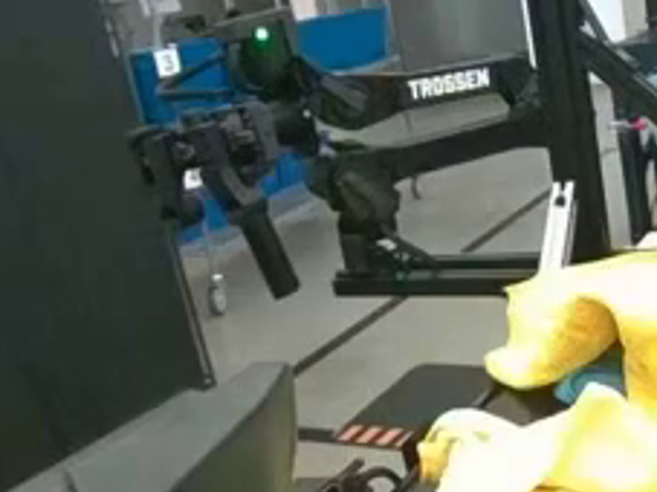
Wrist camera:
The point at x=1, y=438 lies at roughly 2.367 m from the camera.
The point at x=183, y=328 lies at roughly 2.889 m from the camera.
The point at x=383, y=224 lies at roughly 0.938 m from the camera.
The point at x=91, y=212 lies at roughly 2.626 m from the camera.
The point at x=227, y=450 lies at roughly 0.084 m from the camera.
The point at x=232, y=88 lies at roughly 0.906 m from the camera.
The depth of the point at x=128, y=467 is 0.079 m.
